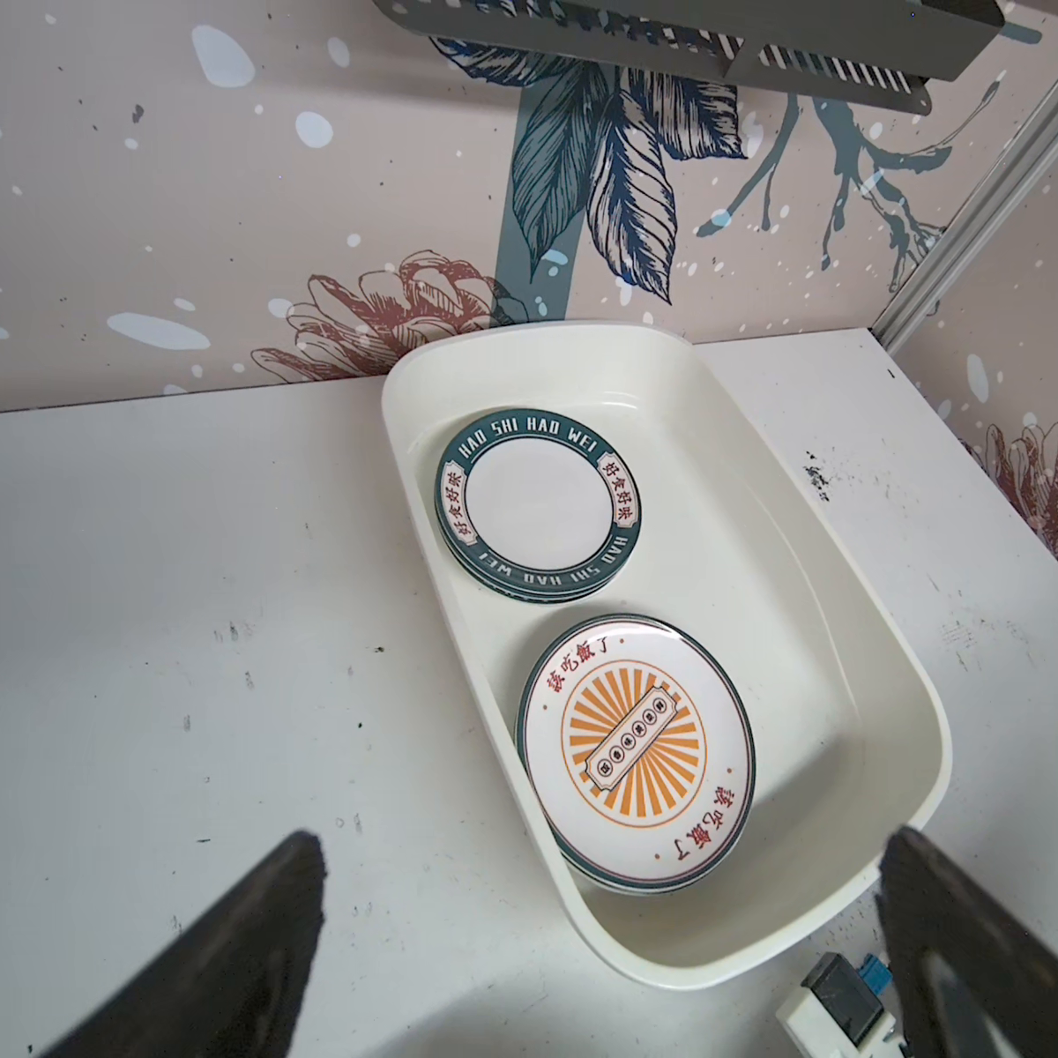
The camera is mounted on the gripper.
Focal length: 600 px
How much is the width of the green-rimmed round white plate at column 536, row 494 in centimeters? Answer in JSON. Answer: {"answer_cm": 18.0}
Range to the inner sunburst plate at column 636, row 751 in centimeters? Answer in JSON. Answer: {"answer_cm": 43.9}
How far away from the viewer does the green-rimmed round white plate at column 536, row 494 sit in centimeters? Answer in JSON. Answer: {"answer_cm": 52.9}
